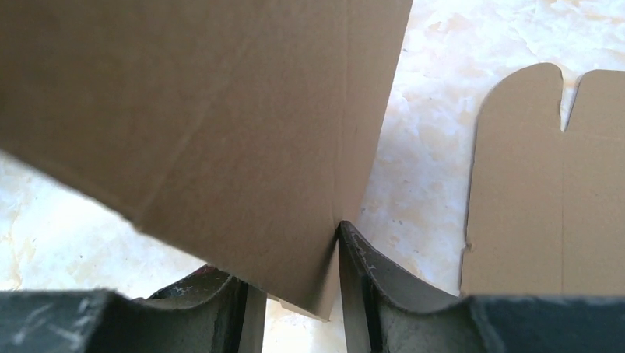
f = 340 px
Between the spot at pixel column 458, row 40 and the spot at pixel column 331, row 194, what's the distance?
[A] 6.8cm [B] 13.0cm [C] 3.6cm [D] 24.6cm

D

Tell me which of the spot at pixel column 331, row 194 and the spot at pixel column 458, row 40 is more distant from the lens.
[A] the spot at pixel column 331, row 194 [B] the spot at pixel column 458, row 40

B

depth check: the spot at pixel column 257, row 61 vs the spot at pixel column 594, row 110, which is farther
[A] the spot at pixel column 257, row 61 [B] the spot at pixel column 594, row 110

B

